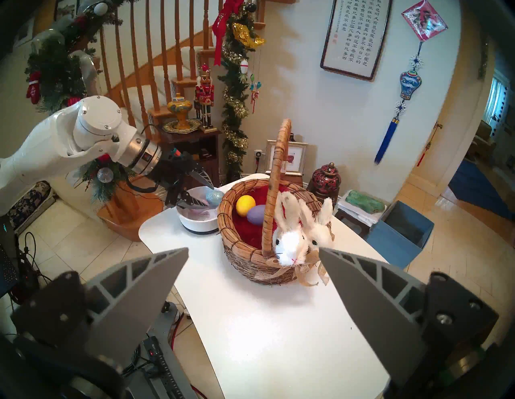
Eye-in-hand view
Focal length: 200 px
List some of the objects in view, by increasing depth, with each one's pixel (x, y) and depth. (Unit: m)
- white plush bunny: [290, 244], 0.276 m
- white plush bunny: [318, 234], 0.301 m
- wicker basket: [262, 266], 0.316 m
- purple egg: [255, 216], 0.371 m
- yellow egg: [245, 203], 0.397 m
- white bowl: [209, 225], 0.465 m
- blue vase hanging ornament: [410, 80], 0.973 m
- framed calligraphy: [356, 29], 0.988 m
- red nutcracker figurine: [204, 91], 1.058 m
- yellow ceramic urn: [179, 105], 1.102 m
- red nutcracker figurine: [197, 107], 1.196 m
- blue vase hanging ornament: [254, 88], 1.214 m
- blue storage bin: [402, 232], 1.458 m
- framed calligraphy: [294, 165], 1.575 m

